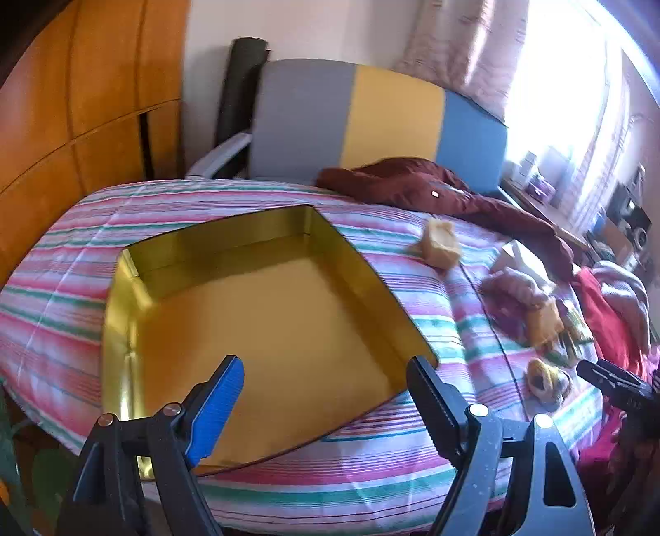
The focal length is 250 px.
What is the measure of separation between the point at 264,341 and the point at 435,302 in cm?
22.4

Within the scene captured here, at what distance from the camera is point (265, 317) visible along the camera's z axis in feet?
0.876

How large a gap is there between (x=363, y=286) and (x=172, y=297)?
8.88 inches

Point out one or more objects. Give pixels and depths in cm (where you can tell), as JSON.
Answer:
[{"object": "dark red garment", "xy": [433, 190], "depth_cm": 46.1}, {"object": "gold-lined tin box", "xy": [264, 313], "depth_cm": 27.0}, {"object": "wooden wardrobe", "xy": [83, 103]}]

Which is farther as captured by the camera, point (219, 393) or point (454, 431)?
point (219, 393)

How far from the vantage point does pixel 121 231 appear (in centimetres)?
34.0

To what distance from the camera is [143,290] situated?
0.868 ft

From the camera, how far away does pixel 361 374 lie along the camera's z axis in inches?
9.25

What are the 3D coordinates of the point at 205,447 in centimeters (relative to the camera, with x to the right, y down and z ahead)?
(-4.0, 5.4, 6.7)

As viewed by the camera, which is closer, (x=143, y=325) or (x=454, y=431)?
(x=454, y=431)

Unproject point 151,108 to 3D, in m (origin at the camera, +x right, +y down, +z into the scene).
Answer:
(-0.759, -0.791, 0.701)

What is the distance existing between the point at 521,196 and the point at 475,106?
510mm

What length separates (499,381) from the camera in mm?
237

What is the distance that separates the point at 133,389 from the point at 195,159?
139.6 centimetres

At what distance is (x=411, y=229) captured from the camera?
442 mm

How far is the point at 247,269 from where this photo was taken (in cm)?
31.3

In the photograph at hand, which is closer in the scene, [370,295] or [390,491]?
[390,491]

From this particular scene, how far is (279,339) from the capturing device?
0.824 feet
